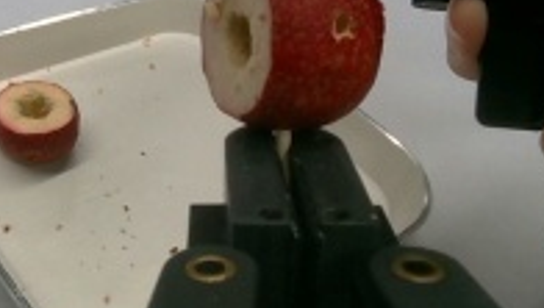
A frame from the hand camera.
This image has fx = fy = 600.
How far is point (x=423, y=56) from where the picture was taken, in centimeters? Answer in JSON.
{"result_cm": 33.3}
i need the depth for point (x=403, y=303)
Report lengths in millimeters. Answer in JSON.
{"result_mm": 64}
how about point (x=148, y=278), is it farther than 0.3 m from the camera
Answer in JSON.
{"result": false}
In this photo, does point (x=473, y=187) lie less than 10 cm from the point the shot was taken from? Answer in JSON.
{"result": false}
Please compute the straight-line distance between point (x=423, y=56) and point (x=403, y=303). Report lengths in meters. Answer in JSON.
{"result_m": 0.285}
